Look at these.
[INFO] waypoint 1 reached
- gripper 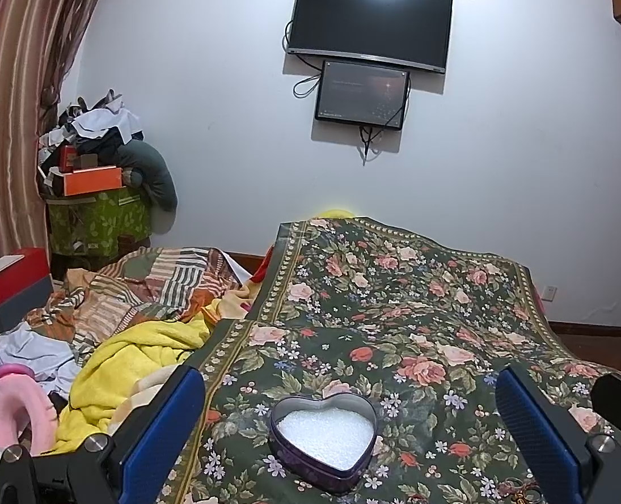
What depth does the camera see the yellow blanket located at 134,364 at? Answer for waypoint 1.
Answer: The camera is 0.44m from the yellow blanket located at 134,364.
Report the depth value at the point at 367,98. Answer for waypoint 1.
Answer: The camera is 1.44m from the point at 367,98.
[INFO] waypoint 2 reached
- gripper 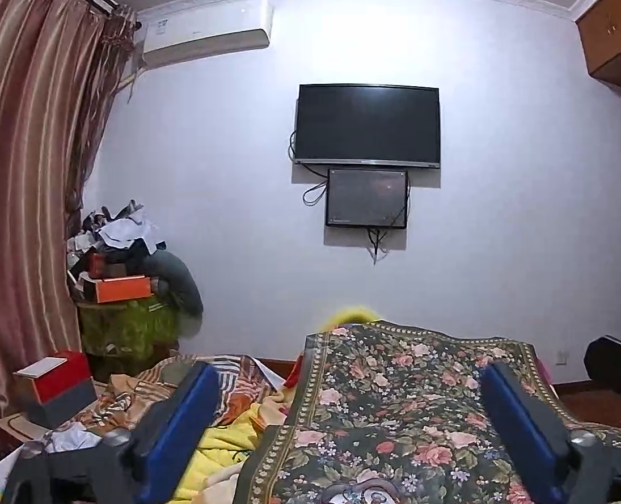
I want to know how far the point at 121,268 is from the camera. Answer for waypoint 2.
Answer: Maybe 1.51m.
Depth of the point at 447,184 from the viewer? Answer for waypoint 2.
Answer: The point at 447,184 sits about 1.67m away.
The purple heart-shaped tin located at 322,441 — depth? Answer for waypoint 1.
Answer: It's about 0.28m away.
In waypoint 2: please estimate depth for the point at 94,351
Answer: The point at 94,351 sits about 1.52m away.
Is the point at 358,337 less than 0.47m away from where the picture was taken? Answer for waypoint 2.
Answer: no
